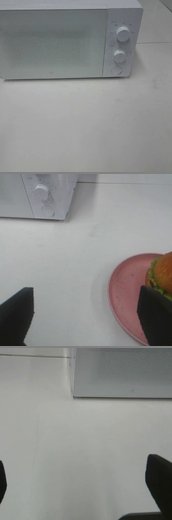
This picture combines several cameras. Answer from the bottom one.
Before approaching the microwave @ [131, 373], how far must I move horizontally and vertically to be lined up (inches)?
right by 6.1 / up by 1.4
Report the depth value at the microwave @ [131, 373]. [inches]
19.1
